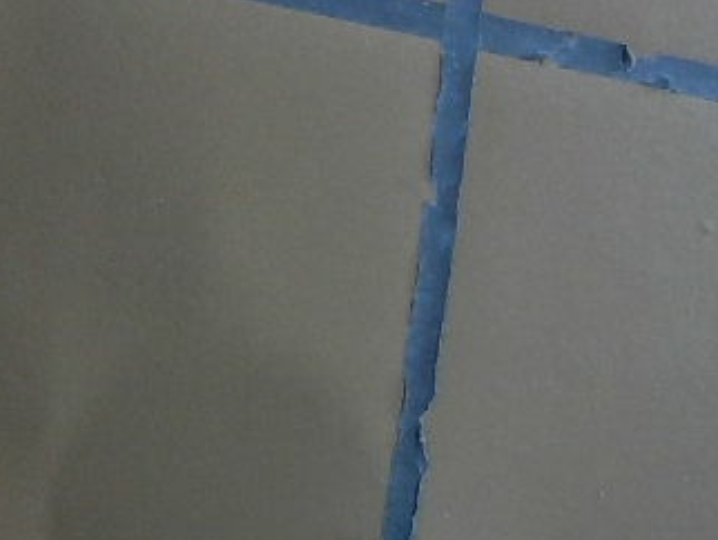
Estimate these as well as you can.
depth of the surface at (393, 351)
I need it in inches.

10.4 inches

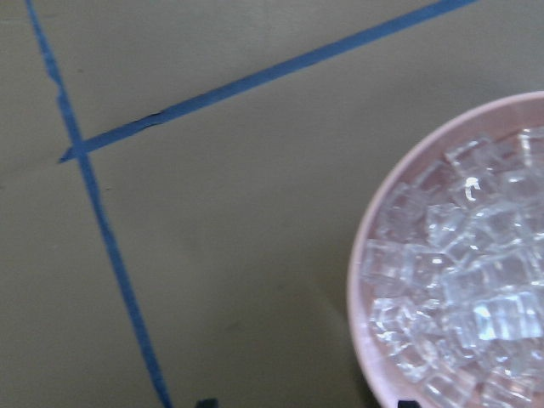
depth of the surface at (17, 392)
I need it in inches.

12.4 inches

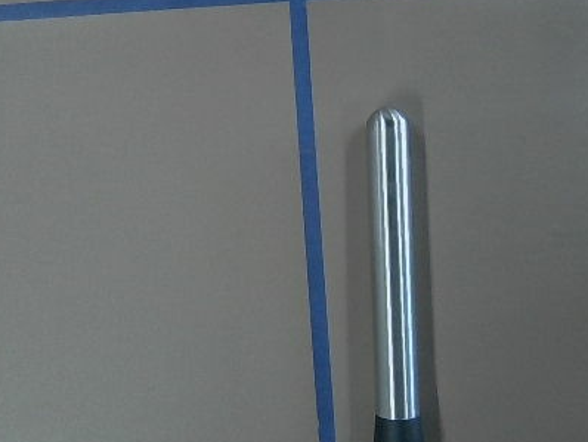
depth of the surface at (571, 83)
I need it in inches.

15.7 inches

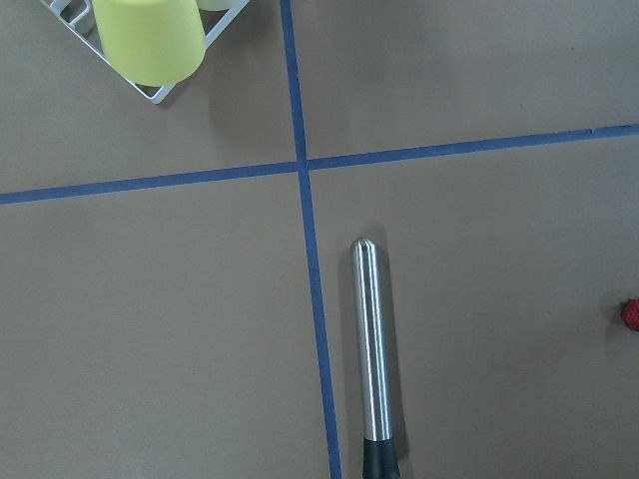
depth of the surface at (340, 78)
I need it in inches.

16.9 inches

